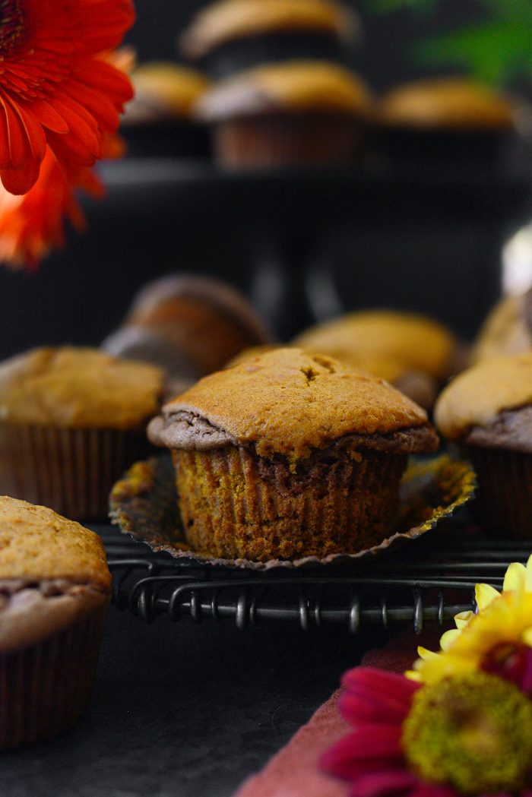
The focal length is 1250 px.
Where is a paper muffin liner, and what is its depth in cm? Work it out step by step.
Position in the image: (167, 533)
Edges: (113, 517), (467, 501)
Size in the image = sqrt((467 - 113)**2 + (517 - 501)**2) = 354 px
Physical size ~ 9.8 cm
Depth = focal length * physical size / size in the image = 1250 * 9.8 / 354 = 34.6 cm
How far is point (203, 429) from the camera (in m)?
0.318
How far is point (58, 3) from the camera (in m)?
0.307
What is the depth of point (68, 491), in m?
0.386
